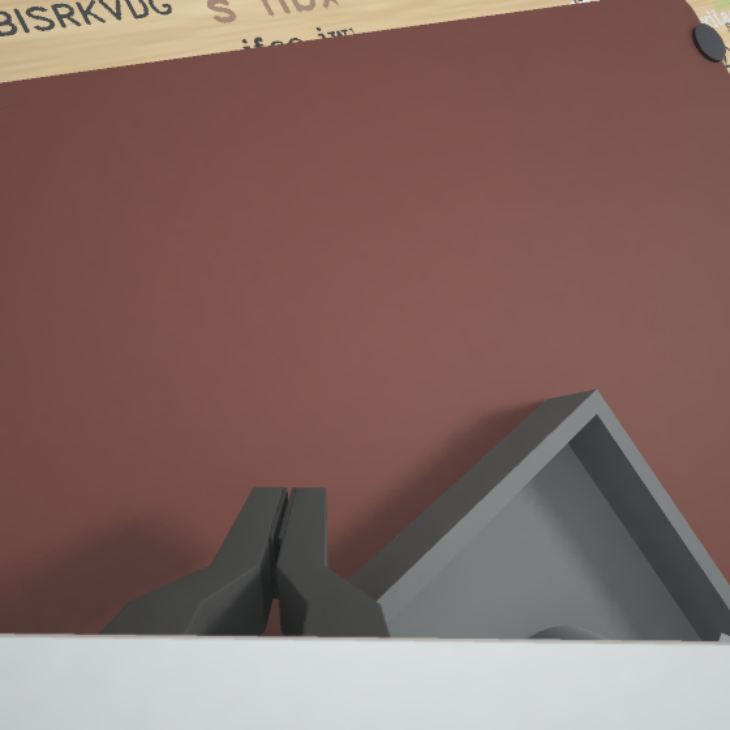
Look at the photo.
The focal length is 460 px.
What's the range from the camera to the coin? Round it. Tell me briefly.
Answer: It's about 10 in away.
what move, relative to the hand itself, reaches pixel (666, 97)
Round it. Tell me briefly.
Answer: Move 7 in right, 5 in up and 7 in forward.
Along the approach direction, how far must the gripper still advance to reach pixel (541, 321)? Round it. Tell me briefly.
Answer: Pixel (541, 321) is 3 in ahead.
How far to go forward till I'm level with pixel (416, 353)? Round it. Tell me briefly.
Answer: Around 2 in to go.
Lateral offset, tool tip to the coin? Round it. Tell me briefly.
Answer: For the coin: 8 in right.
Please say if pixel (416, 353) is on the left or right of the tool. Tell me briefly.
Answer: For pixel (416, 353), it's right.
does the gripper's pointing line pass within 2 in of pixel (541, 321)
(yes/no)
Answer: No.
